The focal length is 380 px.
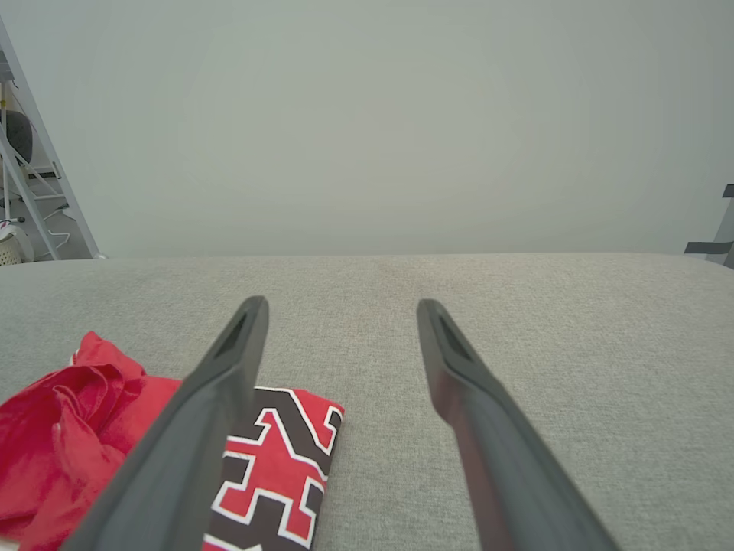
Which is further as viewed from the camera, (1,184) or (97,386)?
(1,184)

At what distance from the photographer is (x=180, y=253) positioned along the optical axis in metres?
0.72

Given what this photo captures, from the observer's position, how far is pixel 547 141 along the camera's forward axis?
530 mm

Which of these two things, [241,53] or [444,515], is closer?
[444,515]

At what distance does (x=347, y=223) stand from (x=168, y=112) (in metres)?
0.34

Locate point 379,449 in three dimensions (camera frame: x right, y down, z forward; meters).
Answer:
(0.007, 0.100, 0.217)

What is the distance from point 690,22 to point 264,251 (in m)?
0.66

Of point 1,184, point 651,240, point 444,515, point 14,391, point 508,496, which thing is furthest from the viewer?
point 1,184

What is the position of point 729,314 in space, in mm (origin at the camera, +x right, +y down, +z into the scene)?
(301, 32, 333)

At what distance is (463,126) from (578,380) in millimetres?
386

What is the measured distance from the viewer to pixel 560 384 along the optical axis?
0.26 metres

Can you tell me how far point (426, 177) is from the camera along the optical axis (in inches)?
22.64

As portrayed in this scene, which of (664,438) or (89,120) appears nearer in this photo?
(664,438)

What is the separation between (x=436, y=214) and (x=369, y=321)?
1.092 feet

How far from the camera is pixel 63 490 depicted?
161mm

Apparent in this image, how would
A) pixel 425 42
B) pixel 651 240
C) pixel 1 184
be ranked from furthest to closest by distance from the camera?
pixel 1 184, pixel 651 240, pixel 425 42

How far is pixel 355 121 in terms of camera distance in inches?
21.53

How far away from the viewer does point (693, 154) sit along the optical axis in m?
0.52

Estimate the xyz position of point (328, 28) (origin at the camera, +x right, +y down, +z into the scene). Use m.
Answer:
(-0.051, -0.328, 0.492)

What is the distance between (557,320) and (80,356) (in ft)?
1.20

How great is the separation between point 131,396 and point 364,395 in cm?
14.6

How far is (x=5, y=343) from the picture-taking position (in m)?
0.30

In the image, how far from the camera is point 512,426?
71mm
